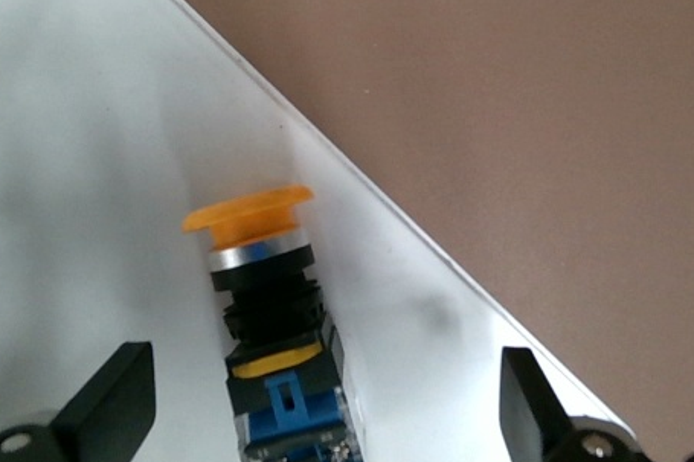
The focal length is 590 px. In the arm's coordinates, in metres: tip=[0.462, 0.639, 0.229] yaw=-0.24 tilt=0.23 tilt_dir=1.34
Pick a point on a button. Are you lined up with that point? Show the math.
Button: pixel (273, 342)
Going straight down, the gripper lands at: (332, 360)
Gap right in the image ≈ -0.014 m
Gap up in the image ≈ 0.008 m
Image right, in the arm's axes = (cos(yaw), sin(yaw)) = (cos(-0.24), sin(-0.24)) = (0.971, -0.238)
Image up, in the arm's axes = (-sin(yaw), cos(yaw)) = (0.238, 0.971)
Move = gap right × image right + gap up × image up = -0.014 × (0.971, -0.238) + 0.008 × (0.238, 0.971) = (-0.012, 0.011) m
Goal = tip + move = (0.462, 0.639) + (-0.012, 0.011) = (0.450, 0.650) m
Length of the move = √((-0.012)² + 0.011²) = 0.016 m
Lined up (within 0.02 m)? 0.016 < 0.02, so yes
